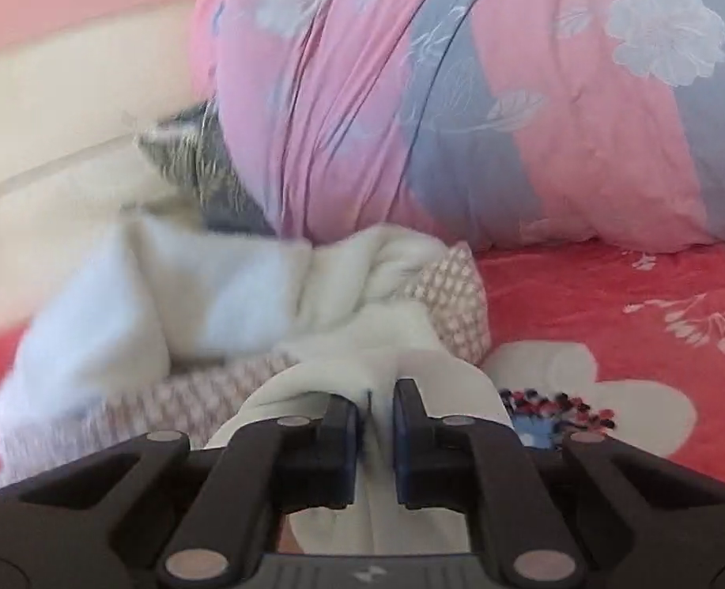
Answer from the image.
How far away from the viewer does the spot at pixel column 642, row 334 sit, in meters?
0.478 m from the camera.

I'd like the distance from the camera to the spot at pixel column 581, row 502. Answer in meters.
Roughly 0.077 m from the viewpoint.

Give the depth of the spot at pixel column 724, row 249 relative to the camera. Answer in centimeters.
54.4 cm or so.

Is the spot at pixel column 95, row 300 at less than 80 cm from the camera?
yep

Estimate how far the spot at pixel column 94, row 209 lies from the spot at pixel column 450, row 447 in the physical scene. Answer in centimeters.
Looks like 84.2 cm.

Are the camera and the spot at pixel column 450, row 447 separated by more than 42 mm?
yep

